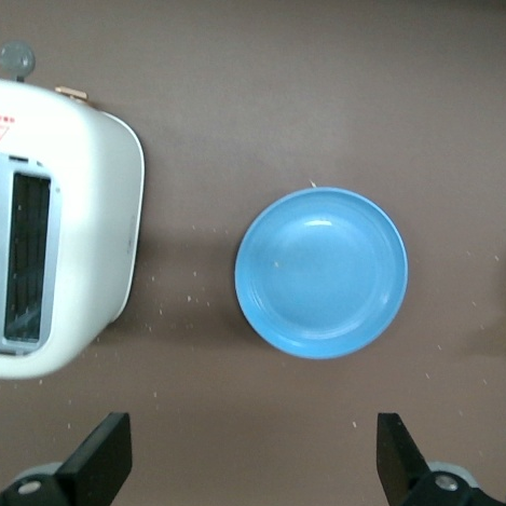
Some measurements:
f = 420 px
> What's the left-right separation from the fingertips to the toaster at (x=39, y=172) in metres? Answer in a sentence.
It's 0.164 metres left.
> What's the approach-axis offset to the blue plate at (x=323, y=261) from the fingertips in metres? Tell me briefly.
About 0.332 metres, forward only.
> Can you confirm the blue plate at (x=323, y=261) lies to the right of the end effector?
Yes.
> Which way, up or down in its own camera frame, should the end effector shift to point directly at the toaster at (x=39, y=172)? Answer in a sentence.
Go up to aim at the toaster at (x=39, y=172).
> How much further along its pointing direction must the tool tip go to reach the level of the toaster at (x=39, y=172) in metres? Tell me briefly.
Approximately 0.144 metres.
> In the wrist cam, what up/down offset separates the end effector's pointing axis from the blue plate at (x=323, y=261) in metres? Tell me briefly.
About 0.036 metres up.
